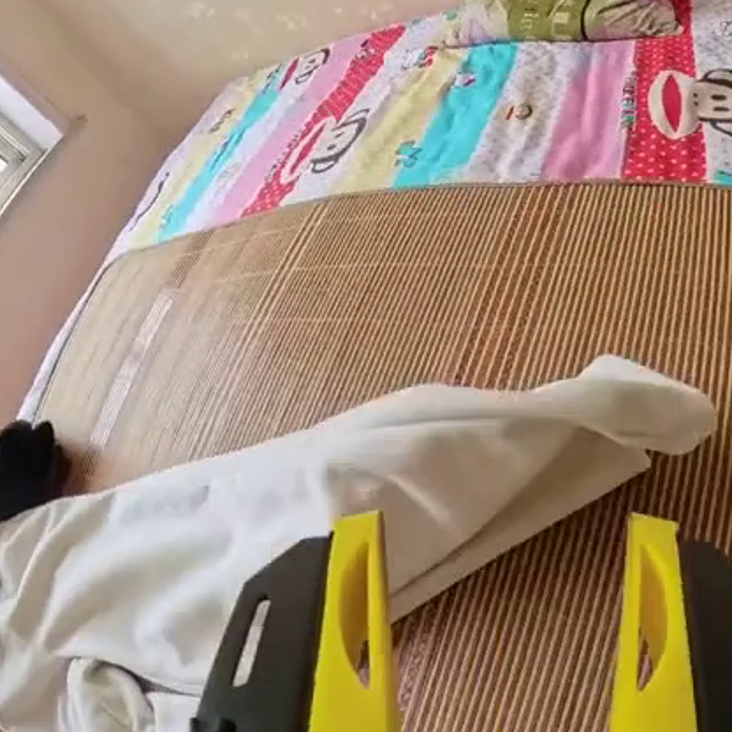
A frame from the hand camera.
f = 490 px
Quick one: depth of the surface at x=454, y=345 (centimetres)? 56.0
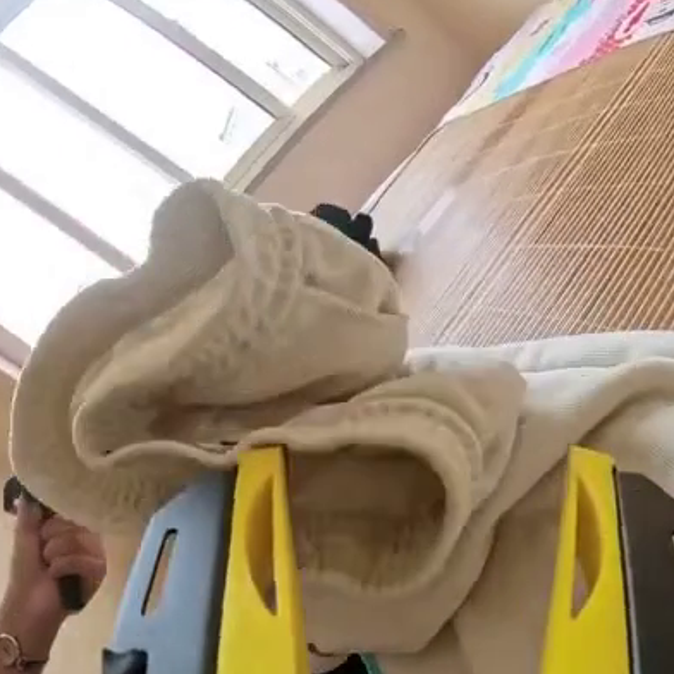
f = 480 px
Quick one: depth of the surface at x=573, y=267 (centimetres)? 43.8
